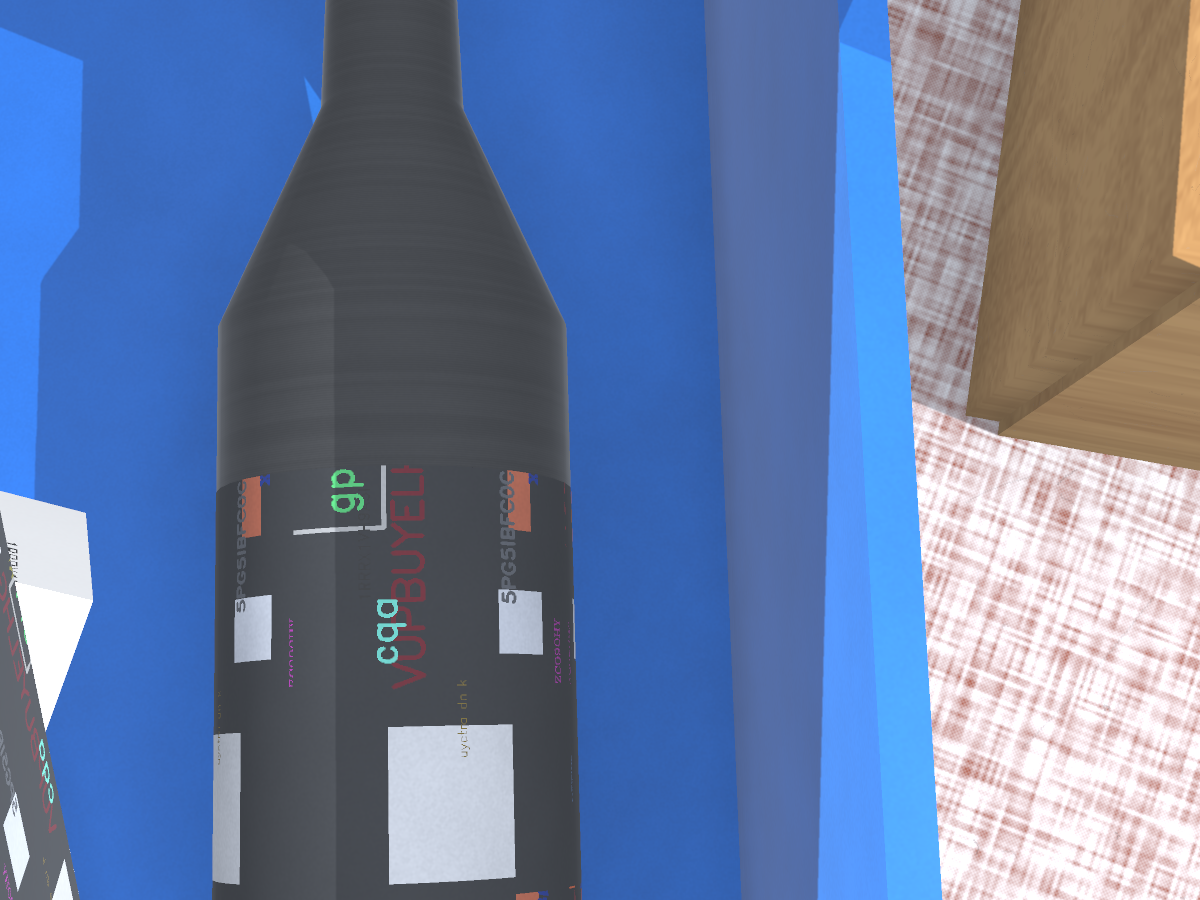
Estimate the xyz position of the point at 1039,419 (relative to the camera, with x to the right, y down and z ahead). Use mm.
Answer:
(102, -7, 405)

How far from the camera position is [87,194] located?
42.6 cm

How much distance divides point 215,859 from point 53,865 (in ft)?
0.39

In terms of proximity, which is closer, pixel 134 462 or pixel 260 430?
pixel 260 430

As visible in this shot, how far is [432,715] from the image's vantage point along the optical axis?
13.14 inches

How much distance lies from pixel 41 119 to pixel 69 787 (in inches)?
6.37

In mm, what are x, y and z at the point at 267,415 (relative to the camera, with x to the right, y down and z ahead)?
(-67, -7, 349)

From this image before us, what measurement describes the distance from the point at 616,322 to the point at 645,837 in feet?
0.40

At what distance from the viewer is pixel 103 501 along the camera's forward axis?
1.355 feet

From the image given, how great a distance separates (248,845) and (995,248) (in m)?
0.23

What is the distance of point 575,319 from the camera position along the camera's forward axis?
42.6cm

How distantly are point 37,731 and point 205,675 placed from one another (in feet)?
0.56

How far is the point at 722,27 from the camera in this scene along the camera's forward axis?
1.329 feet

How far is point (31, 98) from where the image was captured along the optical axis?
429mm

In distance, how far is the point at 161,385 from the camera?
41.8 centimetres

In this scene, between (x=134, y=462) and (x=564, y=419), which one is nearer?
(x=564, y=419)

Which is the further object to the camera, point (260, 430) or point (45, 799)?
point (260, 430)

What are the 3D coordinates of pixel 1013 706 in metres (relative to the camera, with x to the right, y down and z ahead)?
(0.099, 0.061, 0.417)

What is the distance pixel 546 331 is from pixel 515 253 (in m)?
0.02

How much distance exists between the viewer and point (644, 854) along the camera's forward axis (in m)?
0.40

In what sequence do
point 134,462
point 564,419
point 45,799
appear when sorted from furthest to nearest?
point 134,462 > point 564,419 > point 45,799

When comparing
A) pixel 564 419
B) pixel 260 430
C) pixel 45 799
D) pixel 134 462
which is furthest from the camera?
pixel 134 462

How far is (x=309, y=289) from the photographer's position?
349mm
